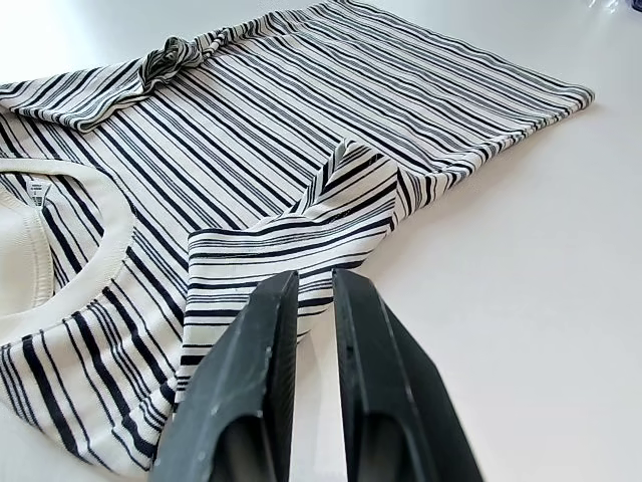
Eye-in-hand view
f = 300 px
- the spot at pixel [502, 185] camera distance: 0.216 meters
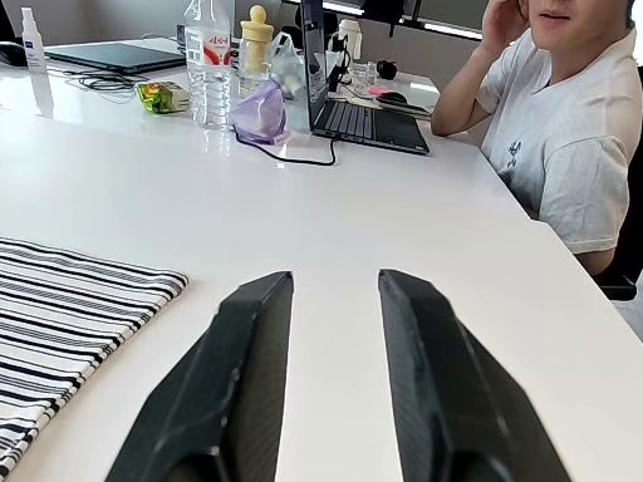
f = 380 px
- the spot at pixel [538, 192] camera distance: 0.661 meters
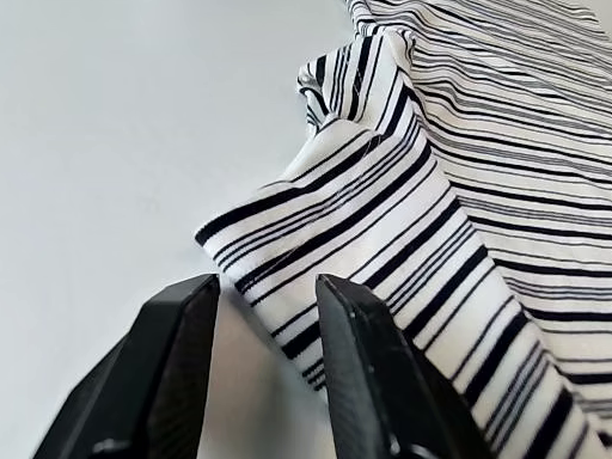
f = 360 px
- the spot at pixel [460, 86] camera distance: 0.227 meters
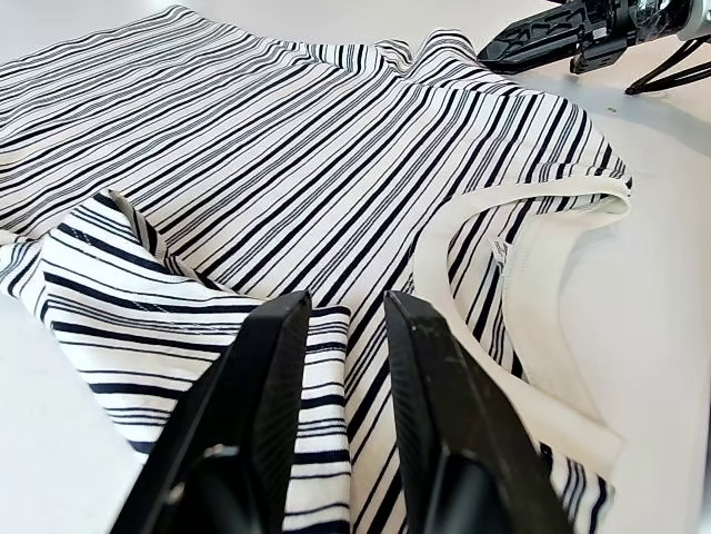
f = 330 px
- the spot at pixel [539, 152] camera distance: 0.227 meters
